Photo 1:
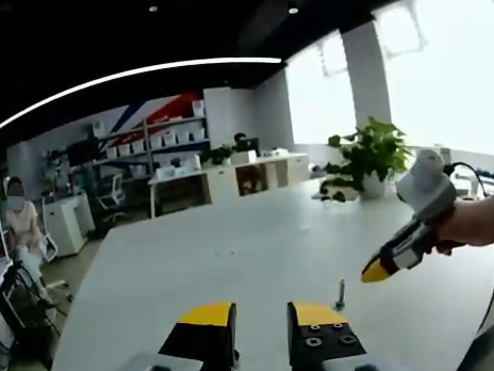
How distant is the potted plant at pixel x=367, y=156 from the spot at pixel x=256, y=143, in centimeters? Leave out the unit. 318.0
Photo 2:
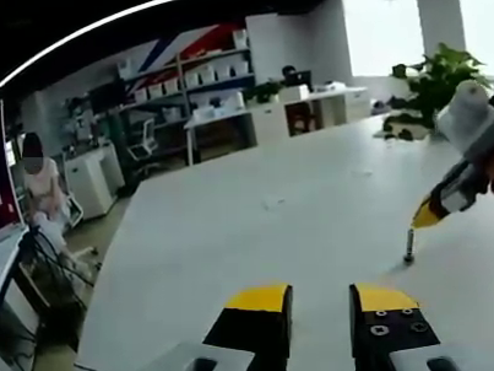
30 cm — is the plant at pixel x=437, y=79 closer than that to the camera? No.
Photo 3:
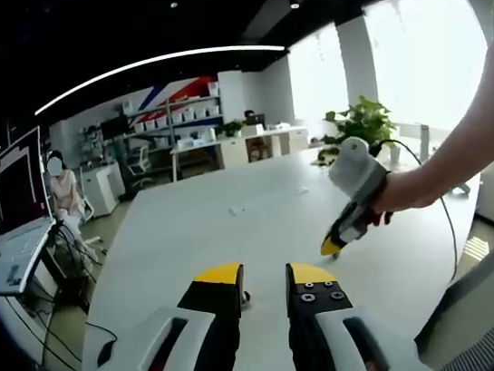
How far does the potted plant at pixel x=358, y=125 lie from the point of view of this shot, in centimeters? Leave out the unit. 80.6
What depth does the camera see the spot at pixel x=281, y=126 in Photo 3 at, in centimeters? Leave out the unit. 370.4
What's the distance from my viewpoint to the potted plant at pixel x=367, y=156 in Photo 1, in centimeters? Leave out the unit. 85.3
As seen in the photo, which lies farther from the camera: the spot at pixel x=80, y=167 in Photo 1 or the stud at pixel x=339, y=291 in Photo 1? spot at pixel x=80, y=167 in Photo 1
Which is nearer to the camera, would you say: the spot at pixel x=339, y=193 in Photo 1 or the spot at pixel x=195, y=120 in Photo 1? spot at pixel x=339, y=193 in Photo 1
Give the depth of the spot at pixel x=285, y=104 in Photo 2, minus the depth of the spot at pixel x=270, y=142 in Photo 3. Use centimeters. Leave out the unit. -94.6
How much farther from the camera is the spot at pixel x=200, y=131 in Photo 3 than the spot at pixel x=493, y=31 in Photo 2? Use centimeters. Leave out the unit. 419.1
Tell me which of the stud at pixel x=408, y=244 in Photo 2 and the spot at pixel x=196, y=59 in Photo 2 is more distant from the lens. spot at pixel x=196, y=59 in Photo 2
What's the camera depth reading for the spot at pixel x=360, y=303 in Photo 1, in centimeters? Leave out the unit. 33.0
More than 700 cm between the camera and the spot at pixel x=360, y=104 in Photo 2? No.
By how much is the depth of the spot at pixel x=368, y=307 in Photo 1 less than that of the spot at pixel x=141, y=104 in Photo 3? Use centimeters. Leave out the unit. 448.3
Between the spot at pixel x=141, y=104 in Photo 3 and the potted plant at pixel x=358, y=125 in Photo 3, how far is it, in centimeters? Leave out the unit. 587.3
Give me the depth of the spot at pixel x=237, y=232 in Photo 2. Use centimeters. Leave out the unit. 54.7
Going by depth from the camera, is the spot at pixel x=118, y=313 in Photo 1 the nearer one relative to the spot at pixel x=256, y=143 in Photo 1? Yes.
